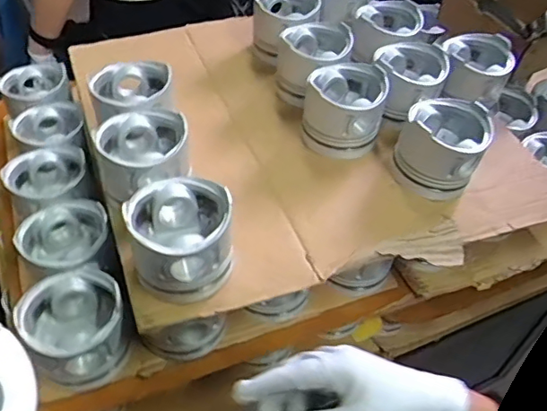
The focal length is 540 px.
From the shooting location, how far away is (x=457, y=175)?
0.66 meters

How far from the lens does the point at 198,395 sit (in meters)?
0.69

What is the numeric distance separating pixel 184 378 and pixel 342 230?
0.25 meters

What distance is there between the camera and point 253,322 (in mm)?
650

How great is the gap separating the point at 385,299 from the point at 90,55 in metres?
0.59

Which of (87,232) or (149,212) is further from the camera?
(87,232)

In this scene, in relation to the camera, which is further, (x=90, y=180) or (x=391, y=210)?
(x=90, y=180)

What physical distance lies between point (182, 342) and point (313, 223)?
201mm

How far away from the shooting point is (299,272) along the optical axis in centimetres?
59.3

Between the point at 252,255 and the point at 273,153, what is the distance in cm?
17.6

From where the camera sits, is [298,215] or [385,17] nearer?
[298,215]

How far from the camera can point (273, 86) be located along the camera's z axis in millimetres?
813

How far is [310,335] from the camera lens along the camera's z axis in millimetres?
691

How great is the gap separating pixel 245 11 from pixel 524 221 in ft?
2.34

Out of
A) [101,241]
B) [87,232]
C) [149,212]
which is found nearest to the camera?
[149,212]

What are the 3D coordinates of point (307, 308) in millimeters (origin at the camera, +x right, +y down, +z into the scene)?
(42, 127, 673)

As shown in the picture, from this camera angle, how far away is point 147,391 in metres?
0.61

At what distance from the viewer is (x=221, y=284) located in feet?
1.88

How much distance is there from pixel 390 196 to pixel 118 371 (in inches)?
15.06

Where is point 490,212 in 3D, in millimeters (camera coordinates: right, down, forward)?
(275, 9, 688)

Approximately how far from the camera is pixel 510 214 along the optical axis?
69.2cm

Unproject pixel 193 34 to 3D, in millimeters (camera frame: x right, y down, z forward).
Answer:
(-137, -291, 926)

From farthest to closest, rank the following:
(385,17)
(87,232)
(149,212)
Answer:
(385,17)
(87,232)
(149,212)
